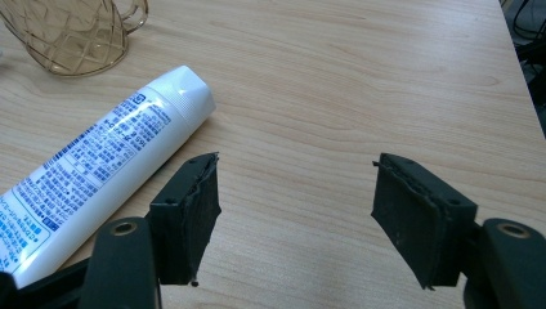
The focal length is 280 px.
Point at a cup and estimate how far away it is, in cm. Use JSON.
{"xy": [72, 32], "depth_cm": 19.5}
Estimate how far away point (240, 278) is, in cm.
13.3
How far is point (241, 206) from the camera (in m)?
0.155
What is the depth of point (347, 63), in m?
0.233
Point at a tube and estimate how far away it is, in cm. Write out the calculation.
Location: (63, 201)
Edge pixels: (70, 144), (125, 200)
Apparent size = √((125 - 70)² + (200 - 144)²) = 78 px
Actual size ≈ 3.9 cm
Distance = focal length × actual size / apparent size = 280 × 3.9 / 78 = 14.0 cm
